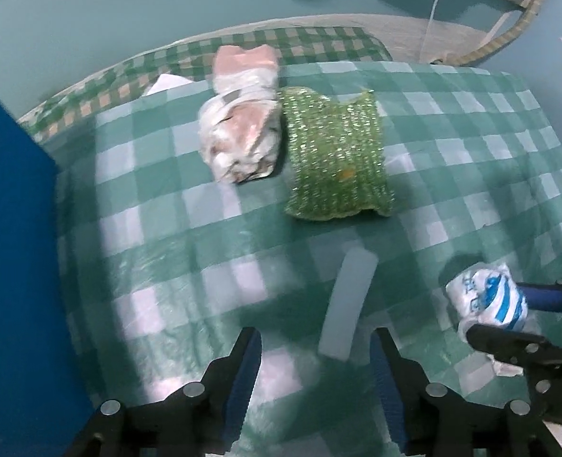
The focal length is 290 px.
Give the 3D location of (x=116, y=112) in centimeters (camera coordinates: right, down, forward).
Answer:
(-14.8, -10.5, 21.7)

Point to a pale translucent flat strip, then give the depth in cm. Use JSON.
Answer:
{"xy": [349, 304], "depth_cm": 16.8}

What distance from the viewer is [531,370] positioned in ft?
0.290

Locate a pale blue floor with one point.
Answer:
(77, 8)

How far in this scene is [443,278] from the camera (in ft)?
0.612

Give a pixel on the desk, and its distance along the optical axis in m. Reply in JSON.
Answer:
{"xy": [458, 137], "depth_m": 0.232}

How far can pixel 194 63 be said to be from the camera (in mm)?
642

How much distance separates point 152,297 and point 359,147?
0.175m

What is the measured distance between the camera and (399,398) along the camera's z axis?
68 millimetres

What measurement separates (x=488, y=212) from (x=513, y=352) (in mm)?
144

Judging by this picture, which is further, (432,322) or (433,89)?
(433,89)

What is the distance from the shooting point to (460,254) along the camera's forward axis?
194 millimetres

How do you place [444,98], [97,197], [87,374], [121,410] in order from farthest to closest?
[444,98], [97,197], [87,374], [121,410]

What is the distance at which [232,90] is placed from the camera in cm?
17.8

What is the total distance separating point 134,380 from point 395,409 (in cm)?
16.0

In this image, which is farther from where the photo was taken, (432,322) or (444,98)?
(444,98)

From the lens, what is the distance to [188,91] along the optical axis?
226 mm

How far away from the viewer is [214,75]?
0.638 feet

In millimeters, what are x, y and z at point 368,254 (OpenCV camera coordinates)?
(55, 16, 176)

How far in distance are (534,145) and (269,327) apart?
36.2cm
